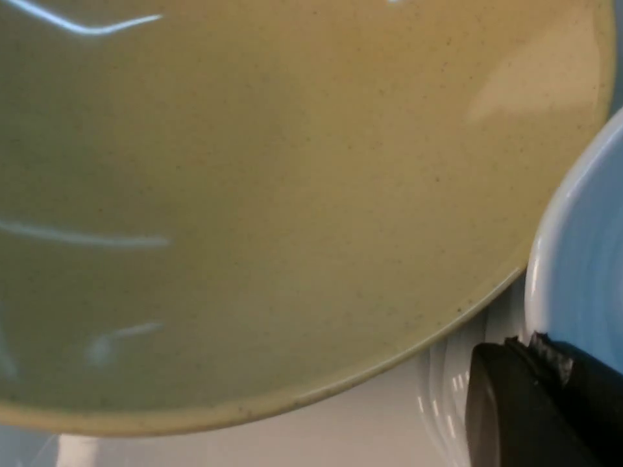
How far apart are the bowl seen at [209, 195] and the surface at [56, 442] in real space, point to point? Straight line: 13.4 centimetres.
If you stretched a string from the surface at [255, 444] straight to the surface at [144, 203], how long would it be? 11.5 centimetres
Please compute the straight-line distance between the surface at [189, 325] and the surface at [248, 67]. Best guess: 11.1 centimetres.
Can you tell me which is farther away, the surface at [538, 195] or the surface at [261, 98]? the surface at [261, 98]
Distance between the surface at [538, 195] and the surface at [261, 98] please Best guess: 11.2 centimetres.
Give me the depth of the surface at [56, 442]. The depth is 24.8 centimetres.
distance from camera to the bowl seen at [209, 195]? The bowl seen at [209, 195] sits about 20.3 centimetres away.
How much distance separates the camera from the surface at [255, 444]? Around 24.6 centimetres.
